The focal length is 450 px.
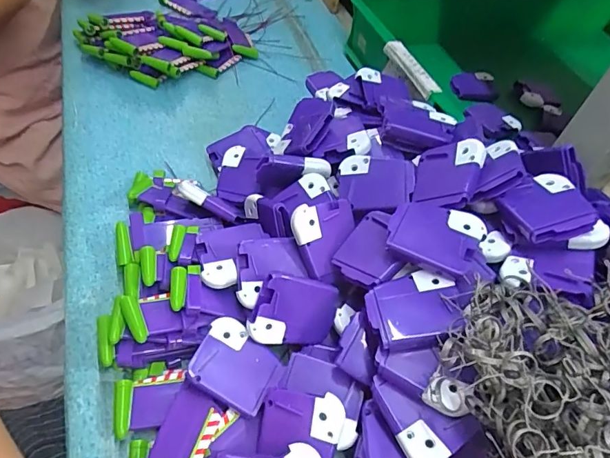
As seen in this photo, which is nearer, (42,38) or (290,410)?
(290,410)

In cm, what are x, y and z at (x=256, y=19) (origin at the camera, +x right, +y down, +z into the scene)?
(-7.3, -31.1, 65.6)

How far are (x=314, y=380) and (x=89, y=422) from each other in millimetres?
161

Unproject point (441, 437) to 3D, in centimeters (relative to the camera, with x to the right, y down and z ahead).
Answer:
(7.9, 12.2, 26.4)

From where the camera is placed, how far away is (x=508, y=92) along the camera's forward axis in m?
0.625

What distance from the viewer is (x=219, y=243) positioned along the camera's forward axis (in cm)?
35.8

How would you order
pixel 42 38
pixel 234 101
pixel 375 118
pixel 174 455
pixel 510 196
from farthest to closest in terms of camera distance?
pixel 42 38
pixel 234 101
pixel 375 118
pixel 510 196
pixel 174 455

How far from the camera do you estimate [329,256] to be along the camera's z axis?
34.0 centimetres

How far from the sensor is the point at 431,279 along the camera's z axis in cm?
30.7

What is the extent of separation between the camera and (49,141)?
2.237 ft

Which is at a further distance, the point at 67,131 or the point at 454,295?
the point at 67,131

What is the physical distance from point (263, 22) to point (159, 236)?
42.3 centimetres

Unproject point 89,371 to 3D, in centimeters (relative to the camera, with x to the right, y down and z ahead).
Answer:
(-16.1, 10.7, 33.1)

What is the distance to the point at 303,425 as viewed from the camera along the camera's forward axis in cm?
29.1

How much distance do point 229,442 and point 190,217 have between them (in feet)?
0.606

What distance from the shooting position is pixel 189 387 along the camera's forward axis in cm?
31.4

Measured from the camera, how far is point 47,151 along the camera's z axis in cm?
67.7

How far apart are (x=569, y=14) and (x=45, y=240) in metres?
0.983

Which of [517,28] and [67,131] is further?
[517,28]

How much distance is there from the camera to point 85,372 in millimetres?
330

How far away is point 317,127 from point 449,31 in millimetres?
396

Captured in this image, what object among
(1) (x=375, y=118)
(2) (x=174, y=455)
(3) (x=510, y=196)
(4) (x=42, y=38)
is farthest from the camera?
(4) (x=42, y=38)

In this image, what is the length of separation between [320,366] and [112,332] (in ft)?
0.493
